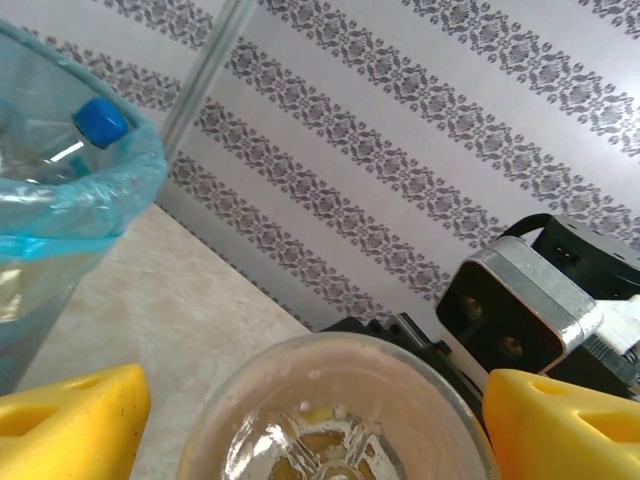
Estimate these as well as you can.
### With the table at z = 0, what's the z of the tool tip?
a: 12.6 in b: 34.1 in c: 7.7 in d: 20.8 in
a: 12.6 in

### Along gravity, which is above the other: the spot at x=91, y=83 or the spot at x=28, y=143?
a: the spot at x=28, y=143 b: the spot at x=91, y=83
b: the spot at x=91, y=83

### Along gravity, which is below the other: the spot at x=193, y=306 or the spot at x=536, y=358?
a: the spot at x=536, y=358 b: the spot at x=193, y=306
b: the spot at x=193, y=306

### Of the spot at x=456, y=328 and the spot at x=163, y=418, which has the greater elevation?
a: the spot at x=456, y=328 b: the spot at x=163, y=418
a: the spot at x=456, y=328

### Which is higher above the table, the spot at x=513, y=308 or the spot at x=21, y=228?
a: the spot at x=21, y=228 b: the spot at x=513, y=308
b: the spot at x=513, y=308

